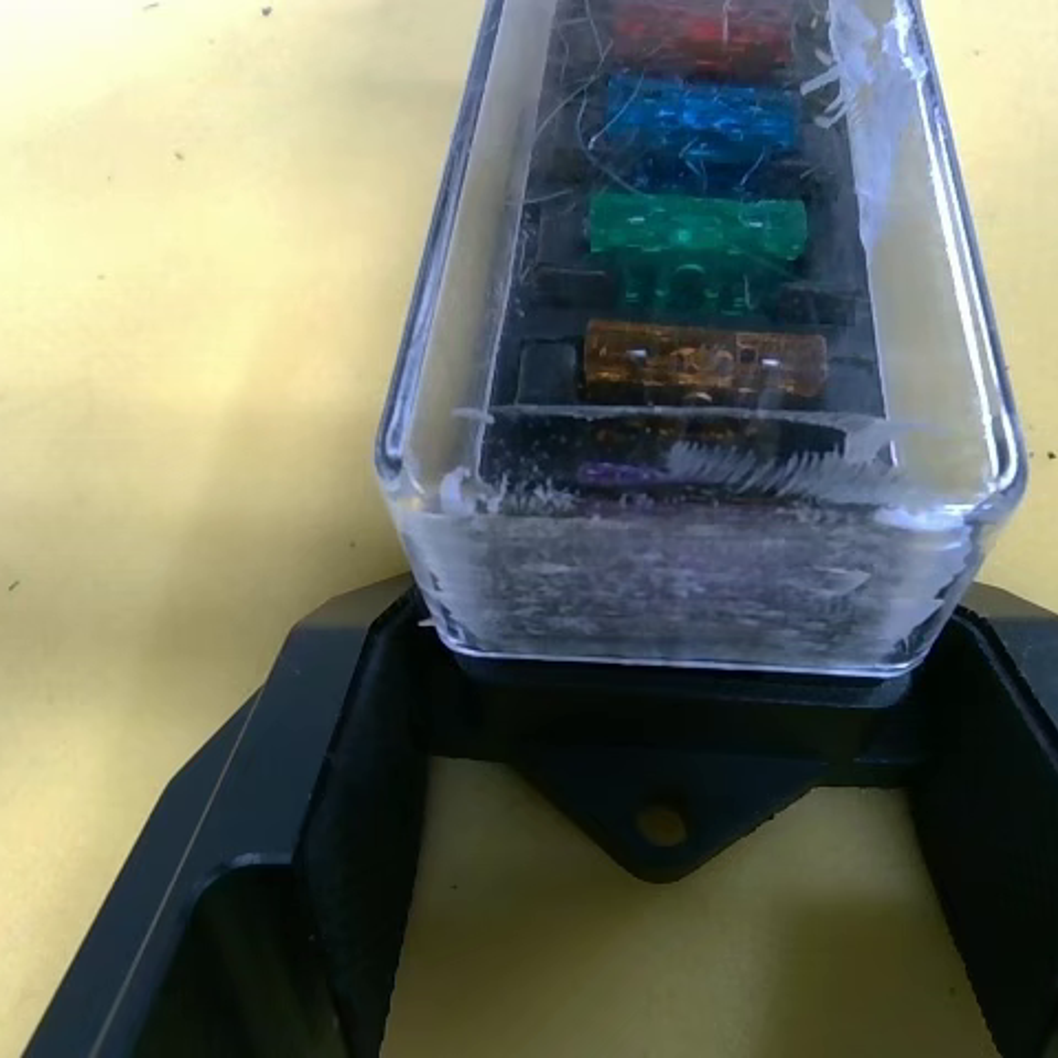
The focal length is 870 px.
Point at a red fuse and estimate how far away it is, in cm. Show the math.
Position in the image: (741, 38)
Endpoints: (613, 38), (790, 38)
Size in pixels = 790 - 613 = 177 px
True size ≈ 1.9 cm
Depth = focal length · true size / size in pixels = 870 · 1.9 / 177 = 9.3 cm
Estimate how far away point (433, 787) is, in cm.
8.5
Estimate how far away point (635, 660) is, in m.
0.070
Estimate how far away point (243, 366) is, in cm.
12.0
